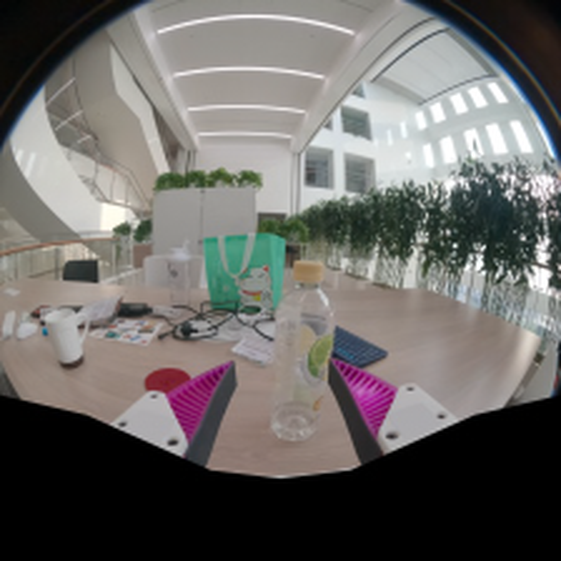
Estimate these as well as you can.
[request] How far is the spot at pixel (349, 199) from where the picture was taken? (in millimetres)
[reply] 3762
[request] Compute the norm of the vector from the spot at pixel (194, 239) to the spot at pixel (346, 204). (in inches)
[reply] 107.8
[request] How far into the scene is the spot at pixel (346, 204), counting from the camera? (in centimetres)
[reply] 378.5
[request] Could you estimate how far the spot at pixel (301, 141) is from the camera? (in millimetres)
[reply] 6630
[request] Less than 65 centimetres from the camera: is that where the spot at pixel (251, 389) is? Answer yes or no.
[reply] Yes
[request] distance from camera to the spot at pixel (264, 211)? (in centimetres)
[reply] 756.6
